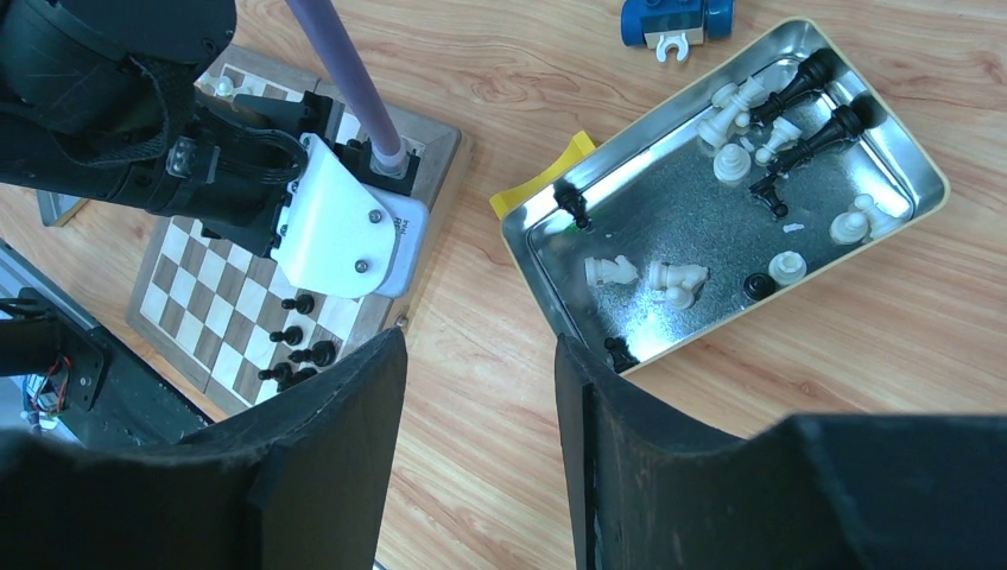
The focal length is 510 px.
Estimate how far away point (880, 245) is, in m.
0.27
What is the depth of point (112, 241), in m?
0.56
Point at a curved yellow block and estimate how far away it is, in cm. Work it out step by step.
Pixel: (505, 201)
Edges: (494, 210), (589, 138)
Apparent size = sqrt((589 - 494)^2 + (210 - 138)^2) = 119 px
True size: about 7.4 cm
Depth = focal length * true size / apparent size = 510 * 7.4 / 119 = 31.7 cm
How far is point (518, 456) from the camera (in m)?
0.34
